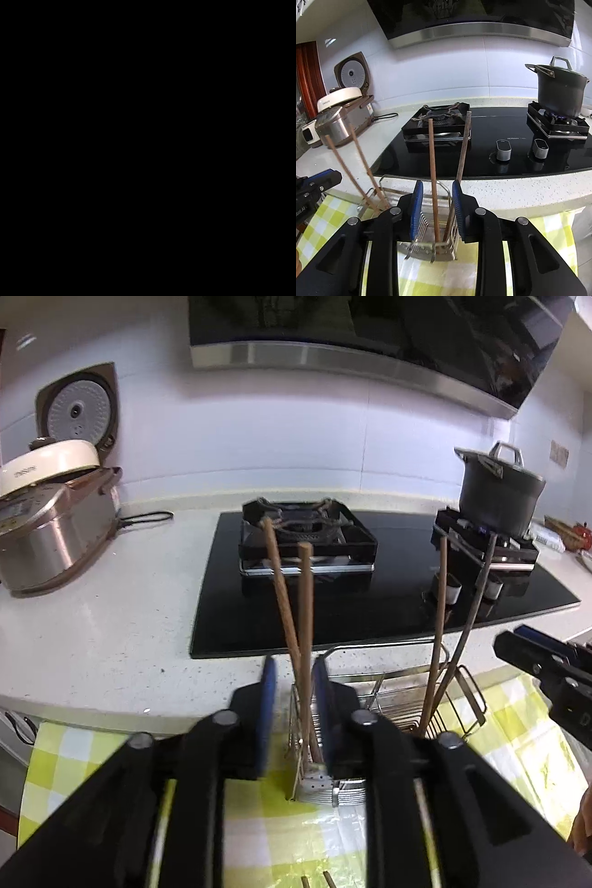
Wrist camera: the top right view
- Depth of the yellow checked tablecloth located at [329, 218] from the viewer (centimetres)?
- Approximately 30.8 centimetres.
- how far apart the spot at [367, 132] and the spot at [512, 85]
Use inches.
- Roughly 30.6 inches in a straight line.
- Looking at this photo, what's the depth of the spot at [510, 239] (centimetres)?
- About 6.4 centimetres.
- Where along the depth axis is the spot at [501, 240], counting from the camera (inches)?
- Depth: 2.1 inches.
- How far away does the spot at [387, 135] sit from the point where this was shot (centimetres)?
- The spot at [387, 135] sits about 53.7 centimetres away.
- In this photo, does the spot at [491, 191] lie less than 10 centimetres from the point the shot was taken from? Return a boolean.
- false
